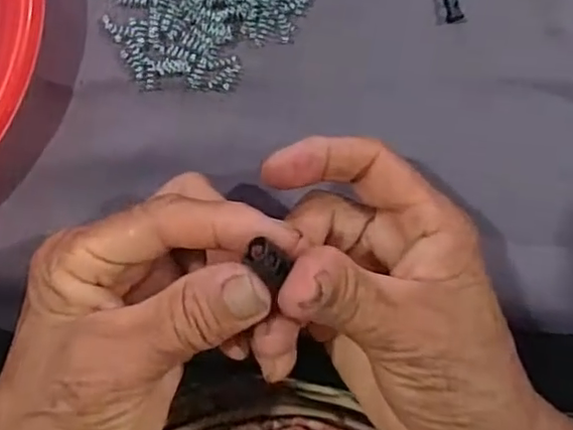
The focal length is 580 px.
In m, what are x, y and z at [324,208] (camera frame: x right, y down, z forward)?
(0.014, -0.003, 0.221)

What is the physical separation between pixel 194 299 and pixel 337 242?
6.6 cm

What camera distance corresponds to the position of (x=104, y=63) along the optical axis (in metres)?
0.26

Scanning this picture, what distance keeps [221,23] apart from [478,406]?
0.19 meters

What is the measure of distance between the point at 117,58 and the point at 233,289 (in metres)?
0.14

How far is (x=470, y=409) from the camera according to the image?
0.20 meters

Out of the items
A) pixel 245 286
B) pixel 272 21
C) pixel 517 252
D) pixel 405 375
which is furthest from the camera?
pixel 517 252

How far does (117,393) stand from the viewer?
0.17 m

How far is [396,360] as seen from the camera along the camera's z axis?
19.7 cm

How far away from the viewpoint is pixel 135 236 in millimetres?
190

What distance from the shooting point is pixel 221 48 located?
0.26m

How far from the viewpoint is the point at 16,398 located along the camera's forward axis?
18.1 cm

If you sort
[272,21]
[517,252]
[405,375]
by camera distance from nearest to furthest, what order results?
[405,375] → [272,21] → [517,252]

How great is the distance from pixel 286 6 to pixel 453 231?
0.428 feet

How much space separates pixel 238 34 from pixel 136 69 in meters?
0.05

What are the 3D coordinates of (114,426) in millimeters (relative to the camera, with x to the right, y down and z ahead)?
(-52, 62, 180)

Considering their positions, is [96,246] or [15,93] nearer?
[96,246]

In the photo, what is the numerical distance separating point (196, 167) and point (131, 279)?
0.08 m

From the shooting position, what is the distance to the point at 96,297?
191 millimetres

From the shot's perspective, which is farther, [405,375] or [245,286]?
[405,375]

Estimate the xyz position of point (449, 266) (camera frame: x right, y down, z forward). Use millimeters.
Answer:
(57, 17, 210)

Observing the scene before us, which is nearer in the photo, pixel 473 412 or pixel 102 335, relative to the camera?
pixel 102 335

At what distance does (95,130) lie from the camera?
0.26 meters
